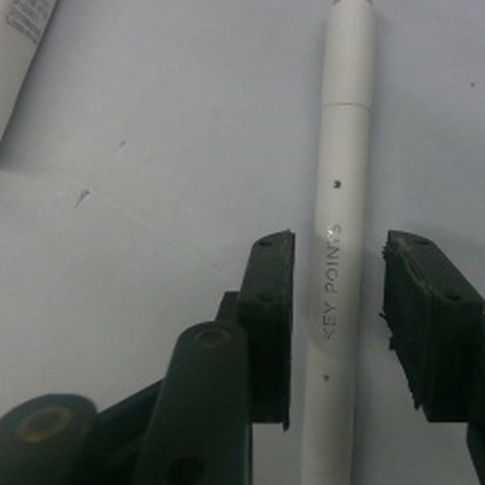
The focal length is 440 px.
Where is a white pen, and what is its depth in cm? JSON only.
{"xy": [344, 130], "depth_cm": 11.2}
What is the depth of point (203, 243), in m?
0.12
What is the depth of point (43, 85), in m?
0.12
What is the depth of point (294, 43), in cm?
11.9
